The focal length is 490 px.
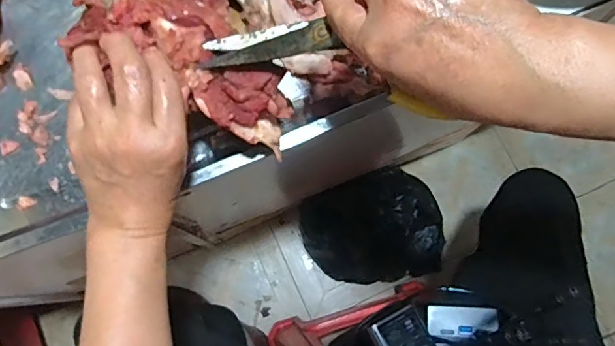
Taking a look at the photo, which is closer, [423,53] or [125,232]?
[423,53]

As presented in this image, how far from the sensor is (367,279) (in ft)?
3.597

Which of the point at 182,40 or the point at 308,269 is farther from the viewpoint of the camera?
the point at 308,269

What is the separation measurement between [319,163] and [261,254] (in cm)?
25.7

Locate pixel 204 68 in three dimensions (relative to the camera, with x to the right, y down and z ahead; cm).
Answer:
(-7.7, -7.8, 36.3)

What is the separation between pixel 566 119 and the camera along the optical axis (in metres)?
0.248

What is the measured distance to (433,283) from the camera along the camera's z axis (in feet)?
3.702

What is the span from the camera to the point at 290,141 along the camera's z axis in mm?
502

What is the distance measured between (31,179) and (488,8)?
0.432 metres

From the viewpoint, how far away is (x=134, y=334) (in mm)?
340

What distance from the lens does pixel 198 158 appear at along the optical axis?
0.480 m

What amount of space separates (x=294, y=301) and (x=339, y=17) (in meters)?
0.925

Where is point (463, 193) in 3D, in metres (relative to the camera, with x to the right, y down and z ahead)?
(0.380, 0.050, 1.187)

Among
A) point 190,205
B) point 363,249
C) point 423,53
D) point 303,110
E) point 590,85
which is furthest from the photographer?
point 190,205

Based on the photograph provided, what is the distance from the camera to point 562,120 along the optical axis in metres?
0.248

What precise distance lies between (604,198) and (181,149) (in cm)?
119.5

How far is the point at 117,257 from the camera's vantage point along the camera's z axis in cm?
35.1

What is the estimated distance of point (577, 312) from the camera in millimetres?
600

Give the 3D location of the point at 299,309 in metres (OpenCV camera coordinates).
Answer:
(-0.019, 0.316, 1.124)

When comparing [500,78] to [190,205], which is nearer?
[500,78]

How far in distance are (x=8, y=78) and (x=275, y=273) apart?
0.768 meters

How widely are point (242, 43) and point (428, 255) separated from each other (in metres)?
0.900

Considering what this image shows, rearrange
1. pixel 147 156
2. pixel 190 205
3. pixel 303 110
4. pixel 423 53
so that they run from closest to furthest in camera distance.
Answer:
pixel 423 53 < pixel 147 156 < pixel 303 110 < pixel 190 205
